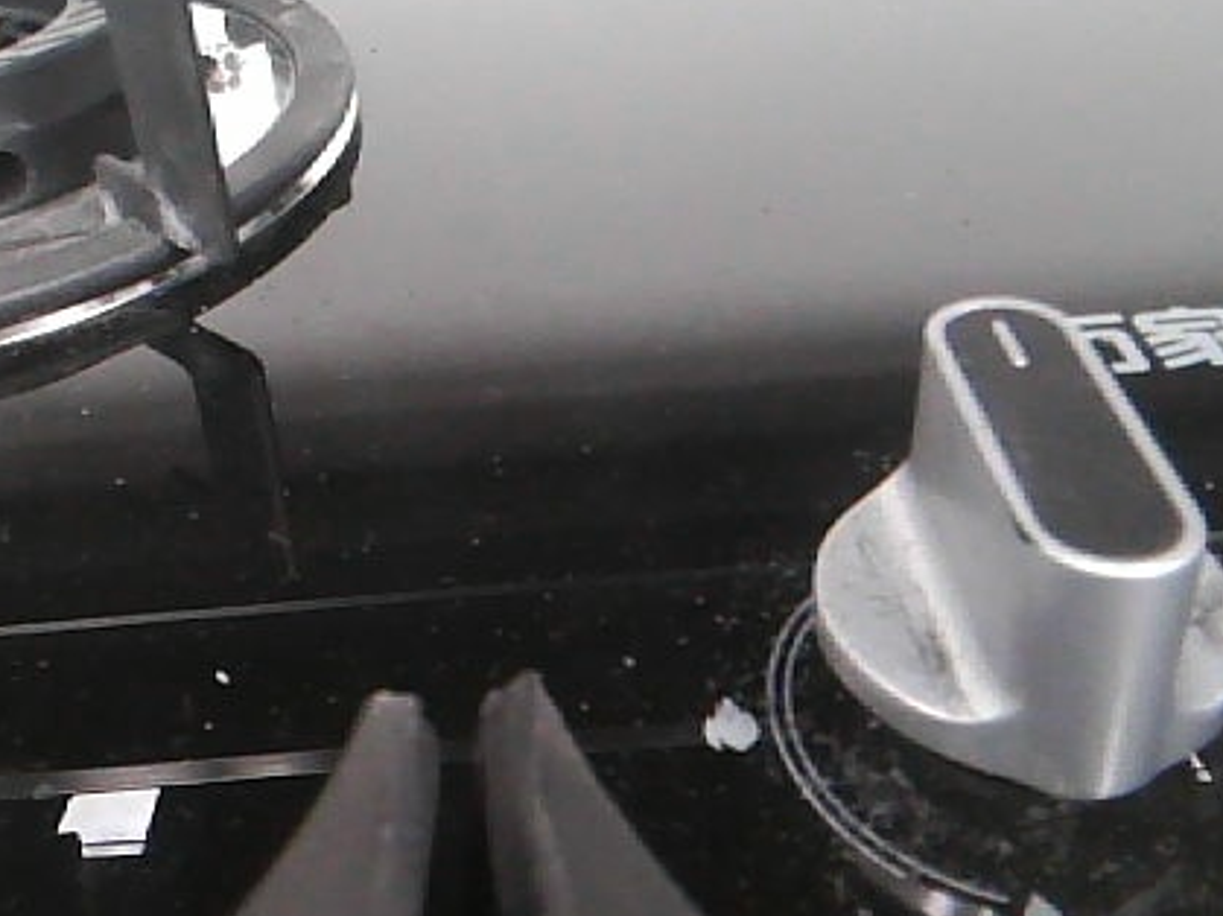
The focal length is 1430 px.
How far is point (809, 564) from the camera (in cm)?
18.6
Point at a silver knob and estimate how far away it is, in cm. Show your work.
Location: (1043, 564)
Opposite edges: (963, 761), (1131, 412)
Size in pixels = √((1131 − 963)² + (761 − 412)²) = 387 px
Real size ≈ 3.9 cm
Depth = focal length × real size / size in pixels = 1430 × 3.9 / 387 = 14.4 cm
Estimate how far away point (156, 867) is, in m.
0.156
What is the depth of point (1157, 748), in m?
0.142
